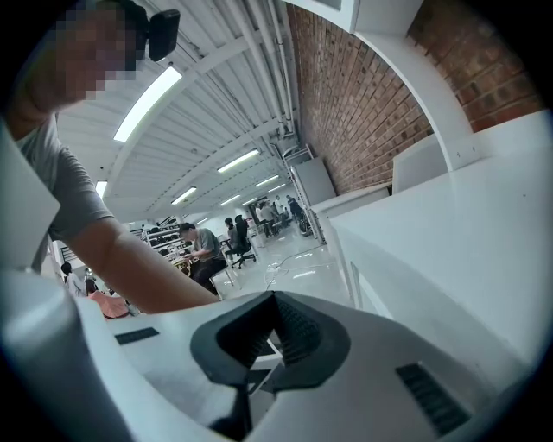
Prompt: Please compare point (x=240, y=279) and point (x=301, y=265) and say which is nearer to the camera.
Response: point (x=301, y=265)

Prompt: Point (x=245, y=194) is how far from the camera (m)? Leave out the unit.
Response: 4.2

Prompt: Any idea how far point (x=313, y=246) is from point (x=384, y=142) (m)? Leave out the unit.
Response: 2.0

